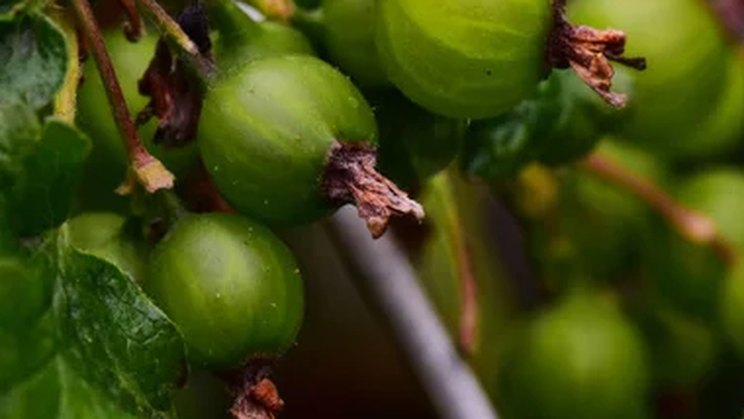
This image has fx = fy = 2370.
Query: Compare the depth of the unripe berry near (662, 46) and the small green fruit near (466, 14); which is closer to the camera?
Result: the small green fruit
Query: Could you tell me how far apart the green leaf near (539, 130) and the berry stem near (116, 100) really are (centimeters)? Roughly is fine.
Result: 3 cm
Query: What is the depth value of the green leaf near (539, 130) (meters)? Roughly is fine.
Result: 0.16 m
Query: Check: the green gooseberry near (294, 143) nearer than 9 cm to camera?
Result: no
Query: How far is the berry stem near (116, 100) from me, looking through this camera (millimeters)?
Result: 145 mm
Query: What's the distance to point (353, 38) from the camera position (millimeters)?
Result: 154 mm
